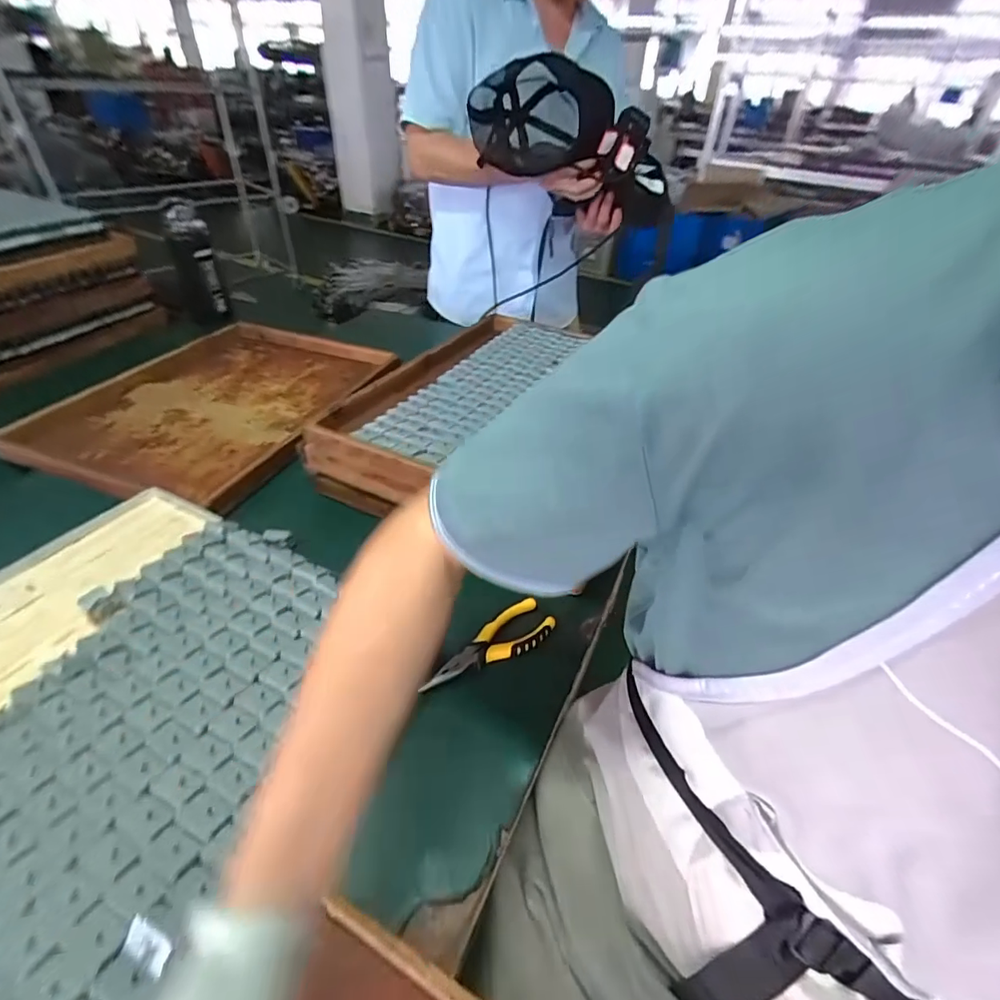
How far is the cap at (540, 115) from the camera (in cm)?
83.3
